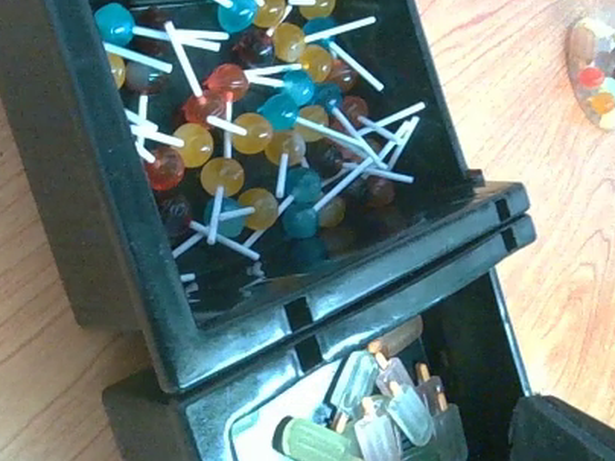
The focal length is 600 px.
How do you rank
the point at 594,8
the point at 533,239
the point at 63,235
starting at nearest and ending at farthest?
the point at 63,235, the point at 533,239, the point at 594,8

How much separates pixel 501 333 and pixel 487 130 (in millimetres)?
133

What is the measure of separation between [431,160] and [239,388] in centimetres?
15.1

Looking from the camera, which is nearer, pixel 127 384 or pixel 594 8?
pixel 127 384

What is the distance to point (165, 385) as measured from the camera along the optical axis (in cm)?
11.6

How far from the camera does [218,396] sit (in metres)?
0.121

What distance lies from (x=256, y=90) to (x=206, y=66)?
0.023 meters

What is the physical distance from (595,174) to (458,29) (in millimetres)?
152

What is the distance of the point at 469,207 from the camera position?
0.186 m

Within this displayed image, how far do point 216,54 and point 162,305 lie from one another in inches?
5.33

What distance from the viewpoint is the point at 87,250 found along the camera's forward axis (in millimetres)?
150

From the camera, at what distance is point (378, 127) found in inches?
9.49

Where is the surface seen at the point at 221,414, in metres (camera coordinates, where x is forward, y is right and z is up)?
(0.121, -0.018, -0.038)

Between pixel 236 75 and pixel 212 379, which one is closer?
pixel 212 379

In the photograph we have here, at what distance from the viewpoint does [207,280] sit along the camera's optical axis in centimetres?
19.4

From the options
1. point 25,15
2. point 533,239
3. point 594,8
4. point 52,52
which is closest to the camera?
point 52,52

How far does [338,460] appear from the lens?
0.227 m

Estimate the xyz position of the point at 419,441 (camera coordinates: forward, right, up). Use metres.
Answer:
(0.257, 0.046, -0.089)

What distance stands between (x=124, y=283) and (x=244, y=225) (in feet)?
0.264

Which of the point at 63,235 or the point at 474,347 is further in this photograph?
the point at 474,347

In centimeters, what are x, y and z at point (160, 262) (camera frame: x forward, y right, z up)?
(11.6, -2.9, -0.6)

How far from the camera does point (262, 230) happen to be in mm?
220

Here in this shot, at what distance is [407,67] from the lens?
24.4 centimetres
